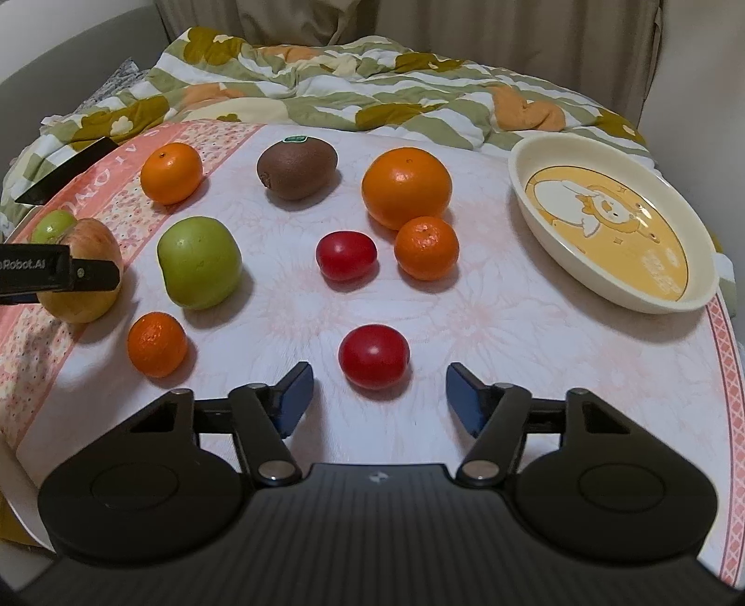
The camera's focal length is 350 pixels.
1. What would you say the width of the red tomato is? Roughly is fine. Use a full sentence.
The red tomato measures 3cm across.
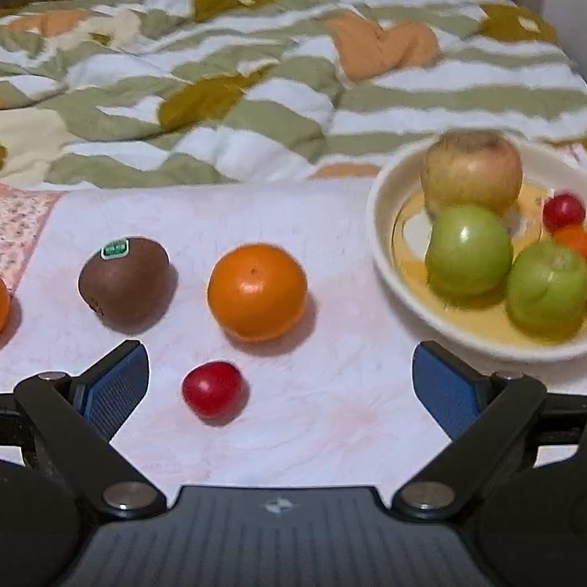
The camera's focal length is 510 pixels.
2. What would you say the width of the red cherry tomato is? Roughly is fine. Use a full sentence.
The red cherry tomato measures 3cm across.
